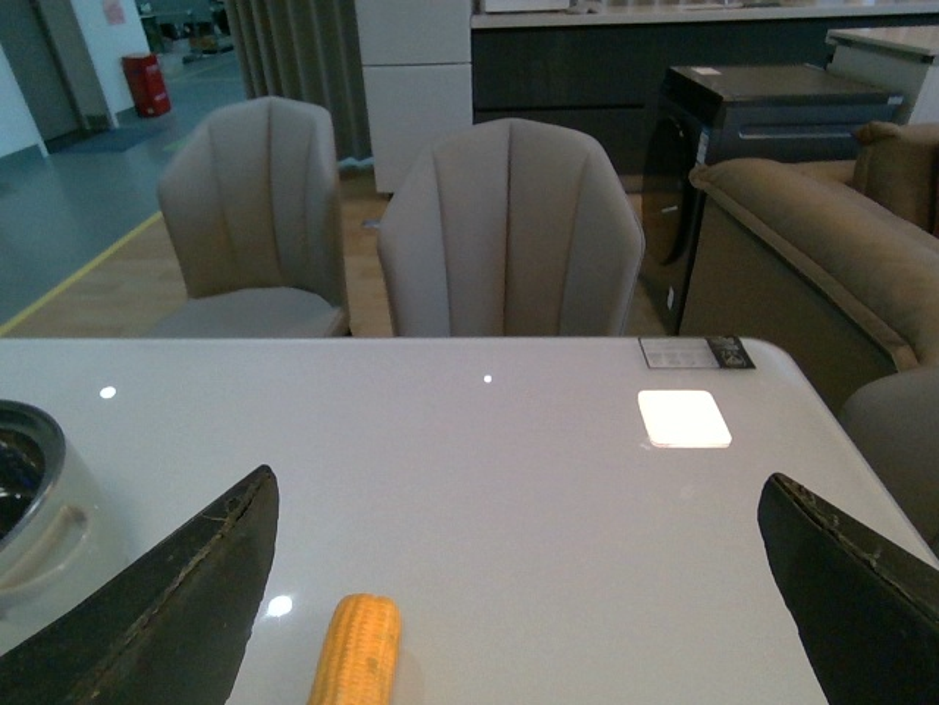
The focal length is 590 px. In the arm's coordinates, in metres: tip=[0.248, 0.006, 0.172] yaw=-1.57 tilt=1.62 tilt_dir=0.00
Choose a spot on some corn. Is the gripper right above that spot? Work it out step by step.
Corn: pixel (357, 652)
Going straight down, the gripper lands: below the image
Offset right in the image ≈ -0.090 m
Offset up in the image ≈ 0.168 m
Image right, in the arm's axes = (cos(yaw), sin(yaw)) = (cos(-1.57), sin(-1.57)) = (0.001, -1.000)
Image up, in the arm's axes = (-sin(yaw), cos(yaw)) = (1.000, 0.001)
Move = offset right × image right + offset up × image up = -0.090 × (0.001, -1.000) + 0.168 × (1.000, 0.001) = (0.168, 0.090) m
Goal = tip + move = (0.248, 0.006) + (0.168, 0.090) = (0.416, 0.096) m
Length of the move = √(0.168² + 0.090²) = 0.191 m
Lined up (within 0.02 m)? 0.191 ≥ 0.02, so no
